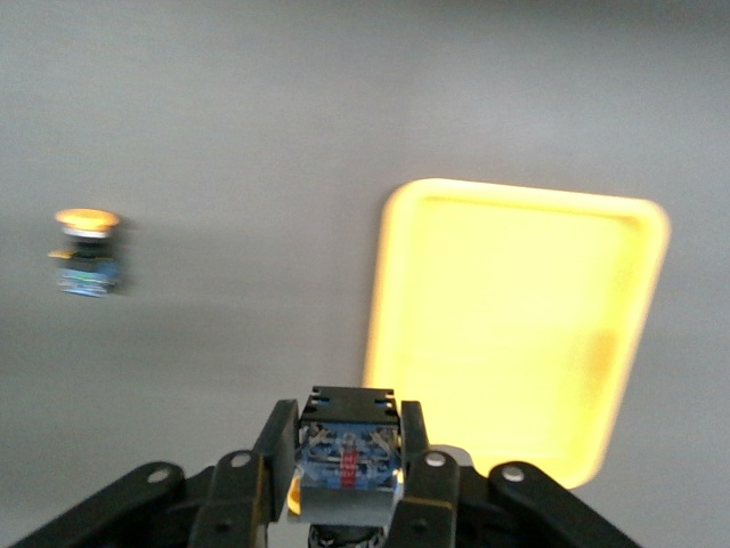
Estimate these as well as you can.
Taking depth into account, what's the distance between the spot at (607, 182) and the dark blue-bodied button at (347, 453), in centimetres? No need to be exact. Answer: 40 centimeters
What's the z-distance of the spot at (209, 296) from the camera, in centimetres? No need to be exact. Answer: 45 centimeters
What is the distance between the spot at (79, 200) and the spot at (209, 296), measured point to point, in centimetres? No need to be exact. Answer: 15 centimeters
